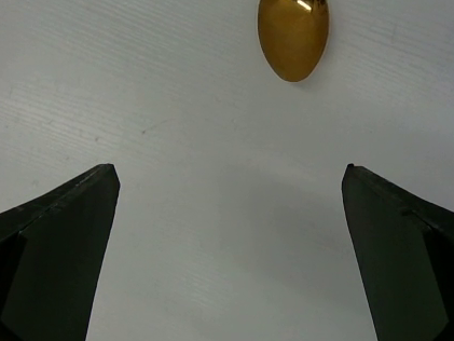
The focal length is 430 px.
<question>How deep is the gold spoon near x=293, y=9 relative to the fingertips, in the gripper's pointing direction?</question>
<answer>12 cm</answer>
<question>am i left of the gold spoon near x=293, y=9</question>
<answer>yes</answer>
